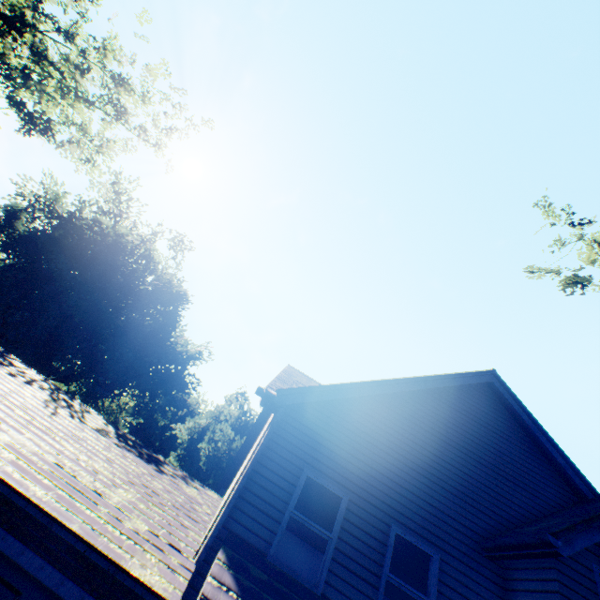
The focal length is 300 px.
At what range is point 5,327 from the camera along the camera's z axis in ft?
86.9

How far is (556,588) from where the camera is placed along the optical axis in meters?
5.07

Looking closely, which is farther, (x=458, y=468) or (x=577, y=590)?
(x=458, y=468)

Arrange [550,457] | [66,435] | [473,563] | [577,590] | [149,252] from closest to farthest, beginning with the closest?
[577,590]
[473,563]
[66,435]
[550,457]
[149,252]

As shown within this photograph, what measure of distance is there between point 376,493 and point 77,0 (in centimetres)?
1830

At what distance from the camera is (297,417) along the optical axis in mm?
6848

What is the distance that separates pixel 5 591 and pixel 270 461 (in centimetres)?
402

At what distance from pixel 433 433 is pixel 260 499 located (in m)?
4.61

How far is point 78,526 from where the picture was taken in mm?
3805

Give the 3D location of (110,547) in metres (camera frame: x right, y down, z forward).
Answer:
(-2.41, 3.13, 3.80)

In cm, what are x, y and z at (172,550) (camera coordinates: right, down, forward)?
(-197, 390, 466)

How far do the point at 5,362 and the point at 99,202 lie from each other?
27373 mm

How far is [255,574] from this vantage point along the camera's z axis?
465 centimetres

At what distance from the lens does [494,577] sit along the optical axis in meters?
5.90

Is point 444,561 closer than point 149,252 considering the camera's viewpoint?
Yes

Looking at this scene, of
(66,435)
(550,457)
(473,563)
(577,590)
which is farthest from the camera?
(550,457)

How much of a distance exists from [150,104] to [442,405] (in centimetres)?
1954

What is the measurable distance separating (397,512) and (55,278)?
35169 millimetres

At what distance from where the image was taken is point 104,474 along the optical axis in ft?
19.0

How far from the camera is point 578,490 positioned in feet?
24.3

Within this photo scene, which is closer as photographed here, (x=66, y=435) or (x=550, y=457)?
(x=66, y=435)

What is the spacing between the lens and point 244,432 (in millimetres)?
41656

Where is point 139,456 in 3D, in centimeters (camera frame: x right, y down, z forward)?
(-451, 438, 841)
